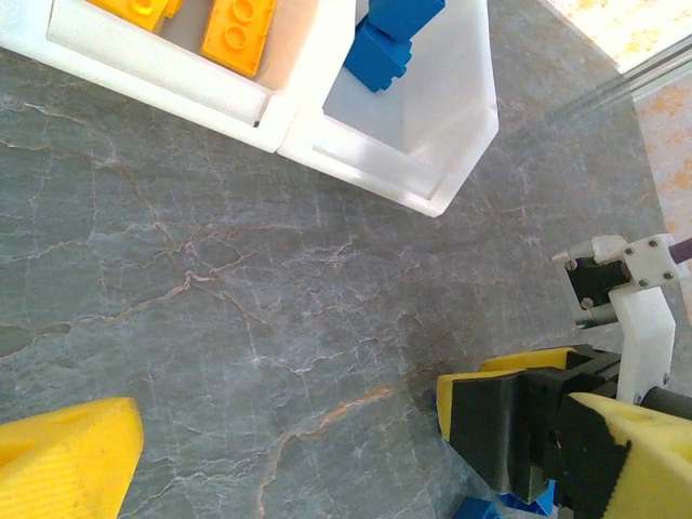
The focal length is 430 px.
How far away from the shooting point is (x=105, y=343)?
181 mm

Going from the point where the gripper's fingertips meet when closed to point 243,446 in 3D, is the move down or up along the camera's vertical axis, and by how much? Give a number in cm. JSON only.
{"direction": "down", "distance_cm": 5.4}

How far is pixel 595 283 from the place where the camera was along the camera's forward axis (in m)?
0.195

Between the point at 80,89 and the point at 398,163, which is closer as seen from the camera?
the point at 80,89

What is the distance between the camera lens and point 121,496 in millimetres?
89

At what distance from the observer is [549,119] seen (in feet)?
1.605

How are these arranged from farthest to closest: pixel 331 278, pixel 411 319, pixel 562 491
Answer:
pixel 411 319
pixel 331 278
pixel 562 491

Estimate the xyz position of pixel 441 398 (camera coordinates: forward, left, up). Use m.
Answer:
(0.238, -0.057, -0.077)

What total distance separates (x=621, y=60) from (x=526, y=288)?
1.904 feet

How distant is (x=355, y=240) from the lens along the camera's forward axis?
27.5 centimetres

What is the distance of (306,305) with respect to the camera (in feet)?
0.795

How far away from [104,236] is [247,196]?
76 mm

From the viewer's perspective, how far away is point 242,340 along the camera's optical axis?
21.6 cm

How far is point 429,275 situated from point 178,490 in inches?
7.98

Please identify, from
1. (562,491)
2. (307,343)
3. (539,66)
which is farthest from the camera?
(539,66)

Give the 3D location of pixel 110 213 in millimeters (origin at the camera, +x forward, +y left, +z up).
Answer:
(196, 107, 22)

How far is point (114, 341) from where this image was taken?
0.183 metres

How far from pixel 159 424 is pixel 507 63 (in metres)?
0.481

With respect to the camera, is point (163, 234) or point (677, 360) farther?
point (677, 360)

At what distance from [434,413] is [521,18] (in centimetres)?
49.6

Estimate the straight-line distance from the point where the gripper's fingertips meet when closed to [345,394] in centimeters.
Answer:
15.3

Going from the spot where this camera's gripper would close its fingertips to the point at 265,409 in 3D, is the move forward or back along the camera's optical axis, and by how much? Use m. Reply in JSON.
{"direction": "forward", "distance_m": 0.119}

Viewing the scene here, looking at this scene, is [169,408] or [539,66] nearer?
[169,408]

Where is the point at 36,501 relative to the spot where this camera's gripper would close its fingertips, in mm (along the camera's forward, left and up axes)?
(-27, 49, -3)

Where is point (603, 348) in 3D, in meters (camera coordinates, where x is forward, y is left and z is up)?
(0.420, -0.262, -0.088)

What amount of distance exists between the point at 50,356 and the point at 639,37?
86.4 cm

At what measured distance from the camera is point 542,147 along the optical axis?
1.506 feet
